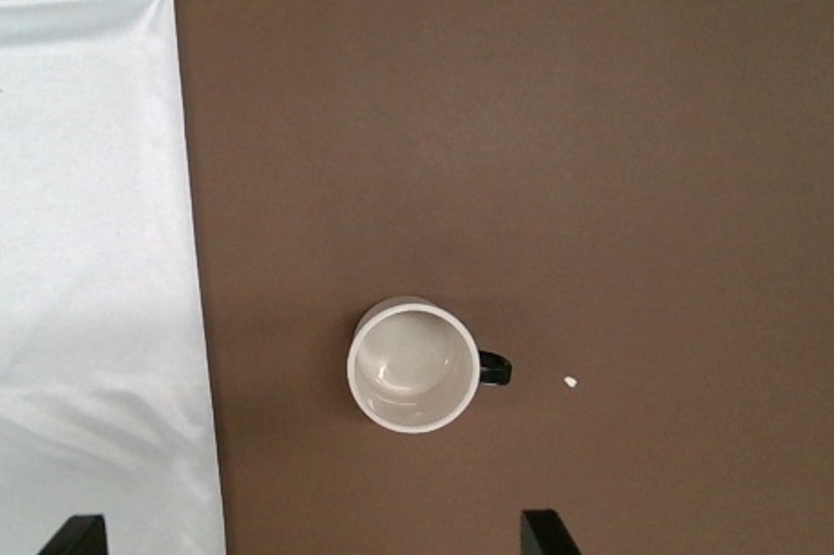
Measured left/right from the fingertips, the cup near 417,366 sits 6.0 cm to the right.
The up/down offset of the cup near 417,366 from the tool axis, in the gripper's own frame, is 7.1 cm down.
